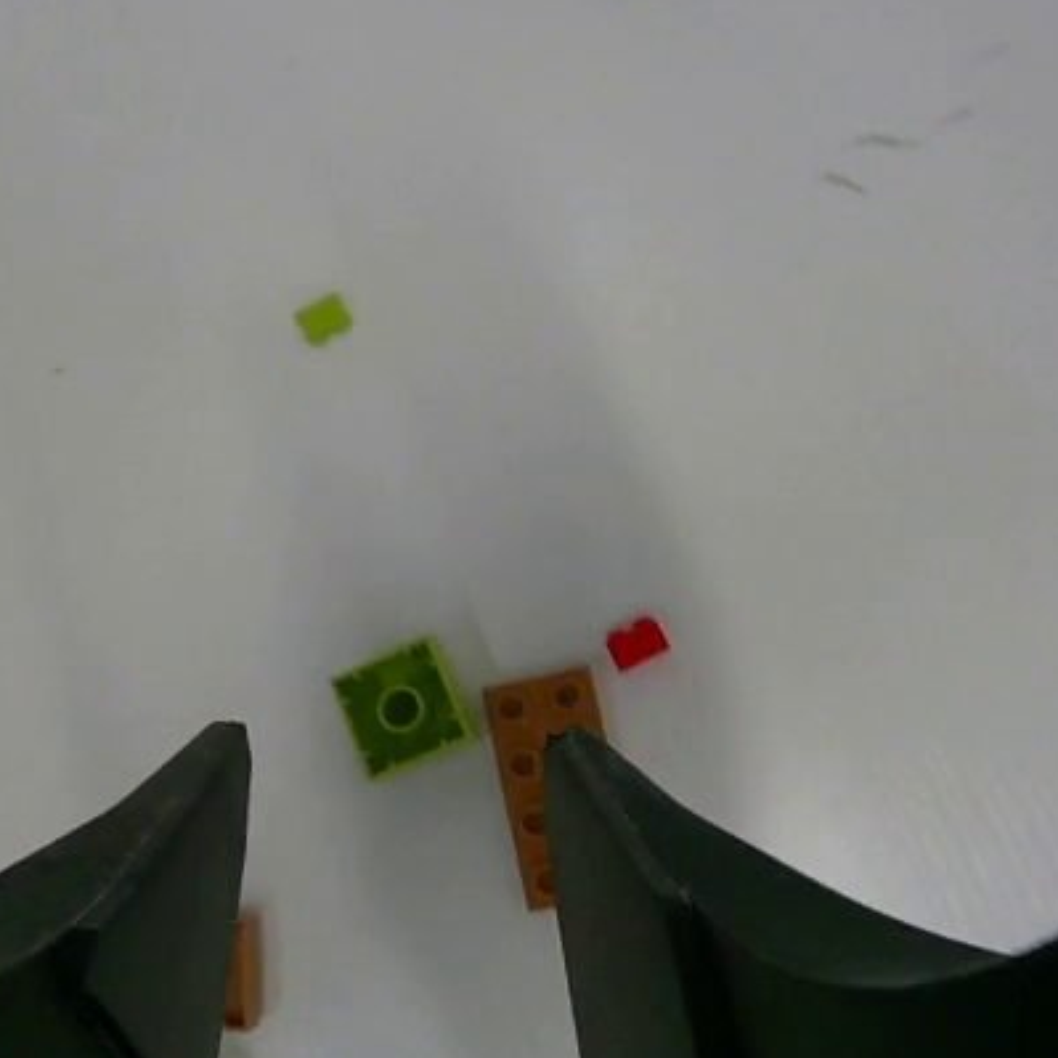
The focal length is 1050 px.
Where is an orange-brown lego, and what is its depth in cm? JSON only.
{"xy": [250, 993], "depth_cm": 29.9}
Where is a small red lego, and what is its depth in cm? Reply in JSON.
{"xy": [635, 645], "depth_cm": 29.4}
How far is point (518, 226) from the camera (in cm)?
33.1
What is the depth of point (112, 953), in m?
0.079
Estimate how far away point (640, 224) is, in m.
0.322
